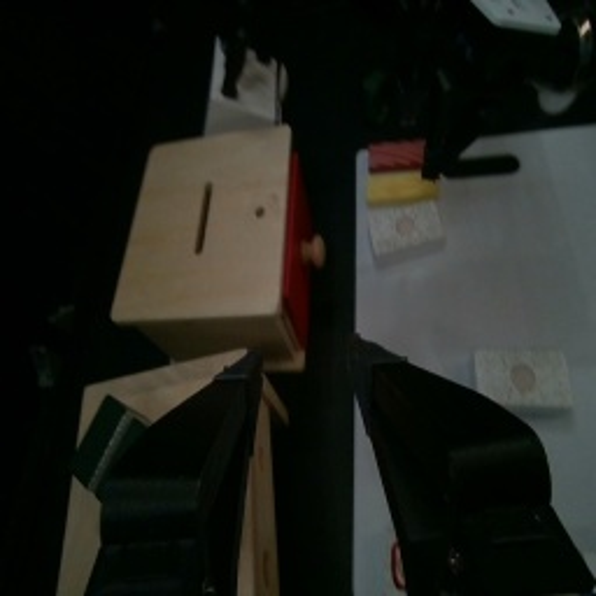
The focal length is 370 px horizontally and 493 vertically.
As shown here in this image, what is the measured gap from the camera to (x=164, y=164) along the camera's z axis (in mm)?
345

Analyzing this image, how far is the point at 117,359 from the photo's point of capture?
404mm

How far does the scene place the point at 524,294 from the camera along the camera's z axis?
334mm

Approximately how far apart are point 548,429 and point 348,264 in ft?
0.678

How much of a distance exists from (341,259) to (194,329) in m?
0.166

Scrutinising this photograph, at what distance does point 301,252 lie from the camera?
1.096 ft

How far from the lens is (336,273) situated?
38.4 cm

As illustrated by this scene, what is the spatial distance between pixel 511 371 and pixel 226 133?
0.293 meters

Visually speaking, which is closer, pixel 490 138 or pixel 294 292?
pixel 294 292

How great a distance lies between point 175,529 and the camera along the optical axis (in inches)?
2.71

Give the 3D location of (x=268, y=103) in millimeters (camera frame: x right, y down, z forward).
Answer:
(-28, -139, 344)

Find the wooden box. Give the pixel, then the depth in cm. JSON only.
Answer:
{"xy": [206, 229], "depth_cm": 30.9}

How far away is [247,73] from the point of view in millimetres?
344

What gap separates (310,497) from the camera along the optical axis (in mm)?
320

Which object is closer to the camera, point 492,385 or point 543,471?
point 543,471

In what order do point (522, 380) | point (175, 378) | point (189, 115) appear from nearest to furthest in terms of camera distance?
1. point (175, 378)
2. point (522, 380)
3. point (189, 115)

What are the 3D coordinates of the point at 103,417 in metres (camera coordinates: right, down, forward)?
(-0.112, 0.050, 0.207)

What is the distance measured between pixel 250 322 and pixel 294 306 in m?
0.042
